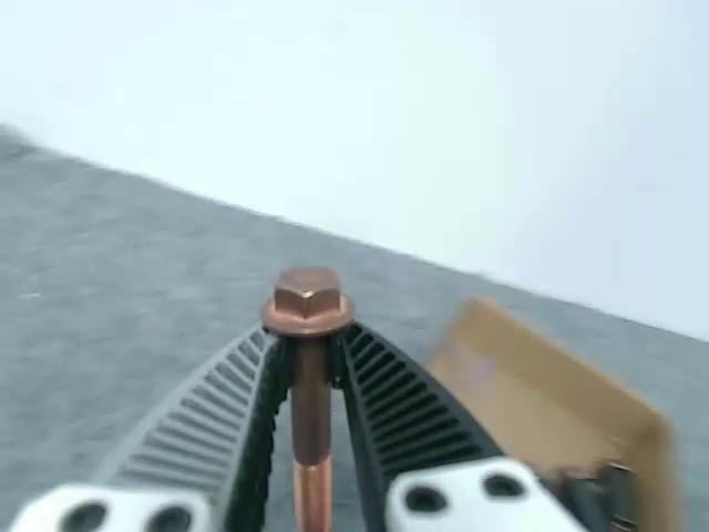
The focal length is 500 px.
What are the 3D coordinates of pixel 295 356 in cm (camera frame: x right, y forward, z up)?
(-1.2, 11.5, -2.1)

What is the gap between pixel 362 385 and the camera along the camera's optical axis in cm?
10.0

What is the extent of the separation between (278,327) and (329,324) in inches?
0.45

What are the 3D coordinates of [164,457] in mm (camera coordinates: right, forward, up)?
(-29, 80, -31)

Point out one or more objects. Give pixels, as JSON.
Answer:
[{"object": "copper-coloured bolt", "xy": [307, 302]}]

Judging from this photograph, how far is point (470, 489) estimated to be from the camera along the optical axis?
0.235ft

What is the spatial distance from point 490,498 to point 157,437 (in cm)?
5.3

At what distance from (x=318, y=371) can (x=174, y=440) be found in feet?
0.13

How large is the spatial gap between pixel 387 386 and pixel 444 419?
0.01m

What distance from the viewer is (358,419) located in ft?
0.31

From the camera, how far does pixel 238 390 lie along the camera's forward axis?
0.10 m

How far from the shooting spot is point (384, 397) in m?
0.10

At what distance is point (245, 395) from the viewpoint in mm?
95

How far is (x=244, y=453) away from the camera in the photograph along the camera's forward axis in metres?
0.08

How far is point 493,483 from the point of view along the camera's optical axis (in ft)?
0.25
